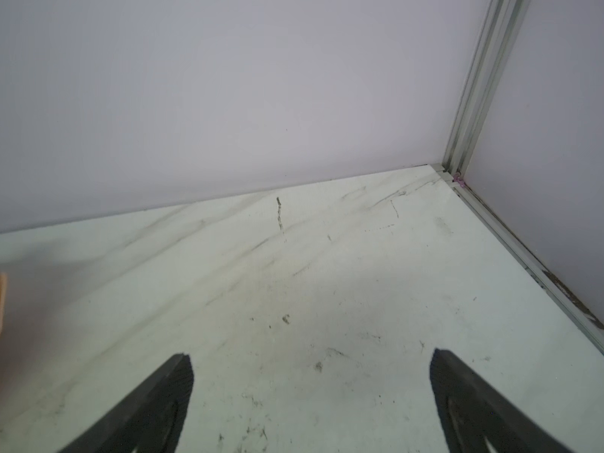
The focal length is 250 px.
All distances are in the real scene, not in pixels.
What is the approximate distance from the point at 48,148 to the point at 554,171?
2.268 ft

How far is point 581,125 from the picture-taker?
274mm

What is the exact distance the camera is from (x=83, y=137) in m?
0.37

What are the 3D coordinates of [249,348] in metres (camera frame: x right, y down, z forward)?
(-0.052, 0.114, 0.259)

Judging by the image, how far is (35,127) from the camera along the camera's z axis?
13.98 inches

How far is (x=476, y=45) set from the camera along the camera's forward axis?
1.174ft

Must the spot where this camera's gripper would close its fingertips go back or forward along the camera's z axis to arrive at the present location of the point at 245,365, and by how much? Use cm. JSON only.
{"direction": "forward", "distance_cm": 15.2}

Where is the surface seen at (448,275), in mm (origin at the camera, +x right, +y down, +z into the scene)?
(173, 53, 296)

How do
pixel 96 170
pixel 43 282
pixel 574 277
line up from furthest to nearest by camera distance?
pixel 96 170 → pixel 43 282 → pixel 574 277

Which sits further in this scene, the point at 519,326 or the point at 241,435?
the point at 519,326

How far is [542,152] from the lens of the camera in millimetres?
321

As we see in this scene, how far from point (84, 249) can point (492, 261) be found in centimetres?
54.4

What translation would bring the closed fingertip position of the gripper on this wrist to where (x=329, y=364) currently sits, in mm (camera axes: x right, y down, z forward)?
(25, 73, 146)

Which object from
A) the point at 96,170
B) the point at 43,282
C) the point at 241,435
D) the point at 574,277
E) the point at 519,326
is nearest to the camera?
the point at 241,435

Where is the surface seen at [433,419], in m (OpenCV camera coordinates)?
(0.107, 0.146, 0.207)

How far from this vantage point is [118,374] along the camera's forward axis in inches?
9.91

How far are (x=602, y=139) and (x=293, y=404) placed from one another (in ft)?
1.31

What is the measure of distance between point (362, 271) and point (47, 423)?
32.3 cm

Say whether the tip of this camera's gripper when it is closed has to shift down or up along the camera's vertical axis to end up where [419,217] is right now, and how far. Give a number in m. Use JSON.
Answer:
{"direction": "up", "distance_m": 0.060}

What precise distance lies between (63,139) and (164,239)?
0.645ft

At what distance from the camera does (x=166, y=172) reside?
0.42m

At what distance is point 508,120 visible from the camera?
0.36 metres

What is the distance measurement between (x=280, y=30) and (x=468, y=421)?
0.39 m

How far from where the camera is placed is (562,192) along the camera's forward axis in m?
0.31

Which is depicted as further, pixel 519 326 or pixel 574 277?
pixel 574 277

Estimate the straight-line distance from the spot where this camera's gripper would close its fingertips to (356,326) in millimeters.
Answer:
184

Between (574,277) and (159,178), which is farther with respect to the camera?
(159,178)
